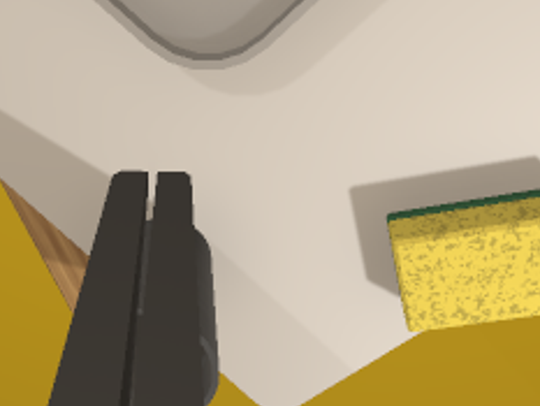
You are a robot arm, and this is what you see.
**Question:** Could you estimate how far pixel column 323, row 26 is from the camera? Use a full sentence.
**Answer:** Pixel column 323, row 26 has a depth from the camera of 0.356m.

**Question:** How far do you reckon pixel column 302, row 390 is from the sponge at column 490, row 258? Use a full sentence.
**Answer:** The estimated distance from the sponge at column 490, row 258 to pixel column 302, row 390 is 0.145m.

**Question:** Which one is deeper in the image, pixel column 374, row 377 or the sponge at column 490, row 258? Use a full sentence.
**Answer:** Between the sponge at column 490, row 258 and pixel column 374, row 377, the one lying at greater depth is pixel column 374, row 377.

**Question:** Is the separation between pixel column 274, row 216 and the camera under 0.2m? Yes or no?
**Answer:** no

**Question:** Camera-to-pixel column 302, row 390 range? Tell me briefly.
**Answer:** Pixel column 302, row 390 is at a depth of 0.472m.

